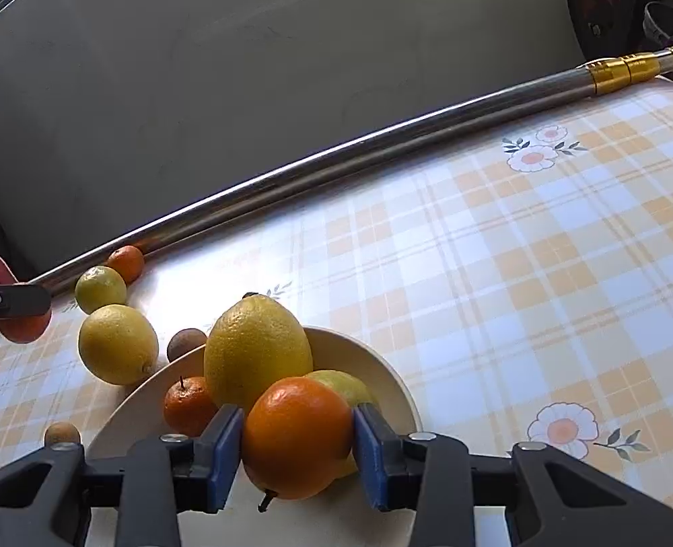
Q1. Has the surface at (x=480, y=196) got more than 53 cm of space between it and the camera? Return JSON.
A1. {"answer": false}

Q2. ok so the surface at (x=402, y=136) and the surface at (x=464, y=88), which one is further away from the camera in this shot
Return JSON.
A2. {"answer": "surface at (x=464, y=88)"}

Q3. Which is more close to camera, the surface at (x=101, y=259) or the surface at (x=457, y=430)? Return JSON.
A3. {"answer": "surface at (x=457, y=430)"}

